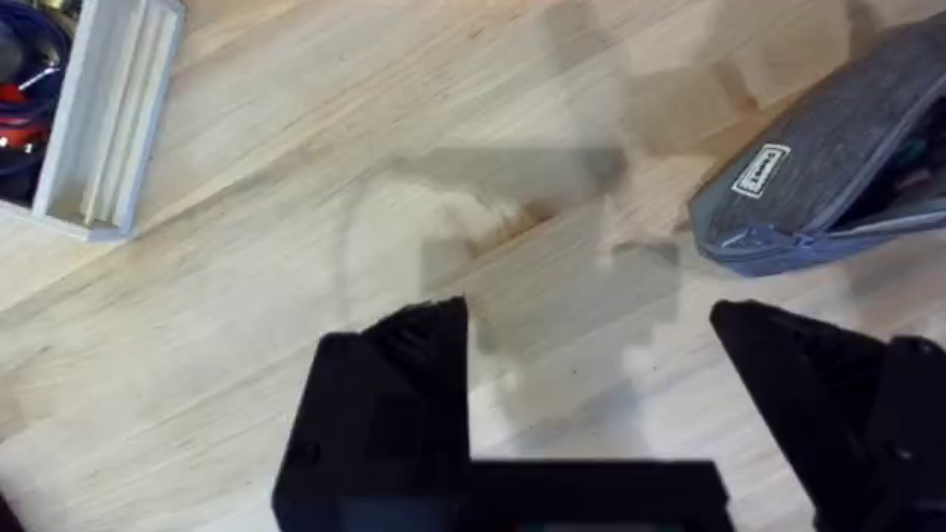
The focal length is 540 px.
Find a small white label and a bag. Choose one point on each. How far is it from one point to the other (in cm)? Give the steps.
Small white label: pixel (760, 170), depth ≈ 35.2 cm
Bag: pixel (832, 186), depth ≈ 30.7 cm
Difference across the image ≈ 2.5 cm
Depth difference = 35.2 - 30.7 = 4.5 cm
Distance = sqrt(difference across the image^2 + depth difference^2) = sqrt(2.5^2 + 4.5^2) = 5.1 cm
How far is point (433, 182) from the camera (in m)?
0.406
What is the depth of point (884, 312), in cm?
40.1
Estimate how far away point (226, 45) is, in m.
0.403
